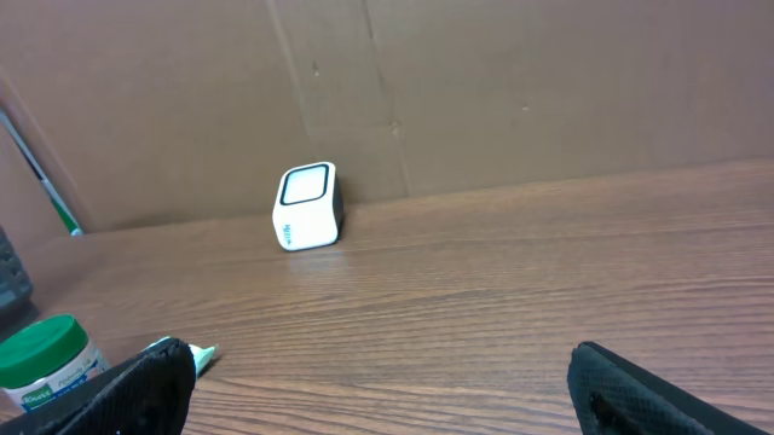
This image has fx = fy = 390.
The green-lidded jar near (52, 360) relative to the end effector axis, up/down, as seen from the wrist camera? Round it. Write numbers in words. eighteen centimetres down
From the fingertips, how far forward (along the gripper axis) is the green-lidded jar near (52, 360)? Round it. Write numbers in words. seventeen centimetres
The green-lidded jar near (52, 360), relative to the gripper: left side or right side? left
